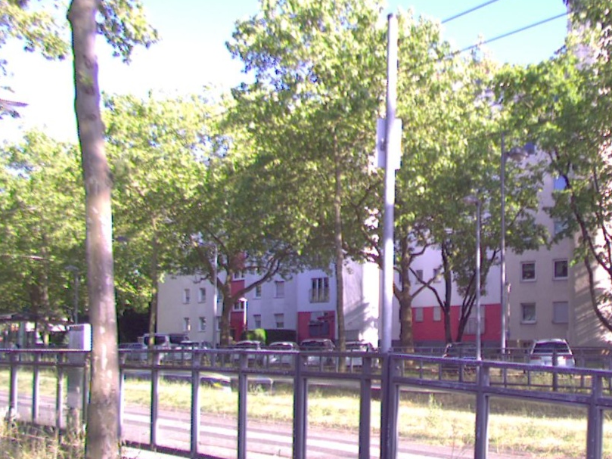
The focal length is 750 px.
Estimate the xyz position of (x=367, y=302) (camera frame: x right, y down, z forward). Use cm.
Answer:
(440, 497, 5390)

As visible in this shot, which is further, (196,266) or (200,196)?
(196,266)

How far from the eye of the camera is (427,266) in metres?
55.4

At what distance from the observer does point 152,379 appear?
6690 mm

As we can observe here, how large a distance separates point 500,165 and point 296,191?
30.5ft

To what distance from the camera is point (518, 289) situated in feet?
162

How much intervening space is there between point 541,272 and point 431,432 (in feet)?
130

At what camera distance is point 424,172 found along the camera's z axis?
28083mm

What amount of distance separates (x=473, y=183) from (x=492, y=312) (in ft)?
84.8

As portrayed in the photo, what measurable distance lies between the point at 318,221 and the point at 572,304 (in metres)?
16.6

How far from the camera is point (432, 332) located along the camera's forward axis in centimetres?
5436

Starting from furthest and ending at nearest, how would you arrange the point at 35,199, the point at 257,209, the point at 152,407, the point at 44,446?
the point at 35,199
the point at 257,209
the point at 44,446
the point at 152,407

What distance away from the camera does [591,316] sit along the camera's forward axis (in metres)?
40.7

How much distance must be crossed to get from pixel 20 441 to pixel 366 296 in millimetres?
45847

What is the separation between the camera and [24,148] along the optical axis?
1781 inches

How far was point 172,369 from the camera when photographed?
647 centimetres

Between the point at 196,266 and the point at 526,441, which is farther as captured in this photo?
the point at 196,266

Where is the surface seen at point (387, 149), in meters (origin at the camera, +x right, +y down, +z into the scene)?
(0.52, -0.48, 4.76)

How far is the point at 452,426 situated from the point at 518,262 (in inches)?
1577

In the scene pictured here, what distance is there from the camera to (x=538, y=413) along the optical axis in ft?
43.5

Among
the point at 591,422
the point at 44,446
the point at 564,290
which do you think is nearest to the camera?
the point at 44,446

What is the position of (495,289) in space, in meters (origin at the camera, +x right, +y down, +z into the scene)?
(13.00, 3.89, 50.66)

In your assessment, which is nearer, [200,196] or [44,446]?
[44,446]
